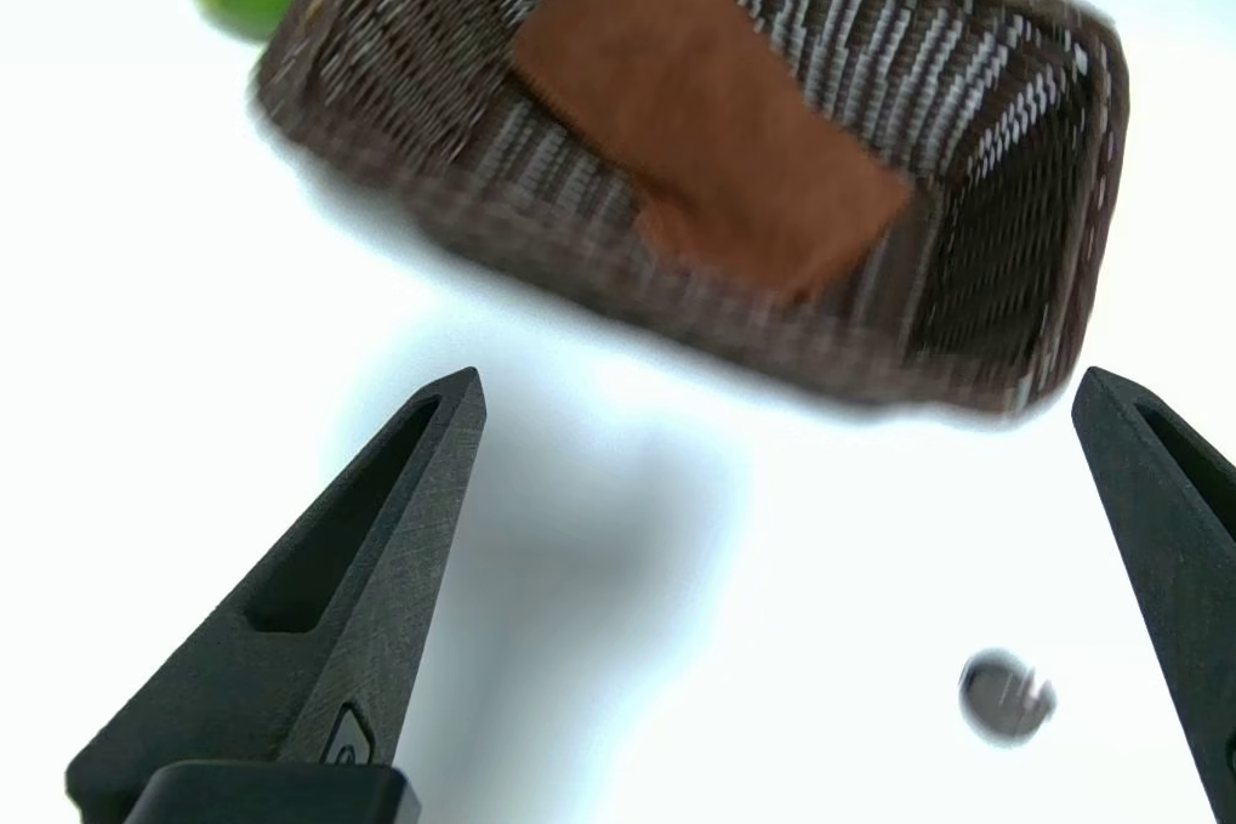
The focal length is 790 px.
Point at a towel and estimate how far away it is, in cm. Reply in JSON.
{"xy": [707, 132], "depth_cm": 34.7}
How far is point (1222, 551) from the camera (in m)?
0.09
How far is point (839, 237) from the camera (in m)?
0.33
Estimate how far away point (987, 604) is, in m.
0.35
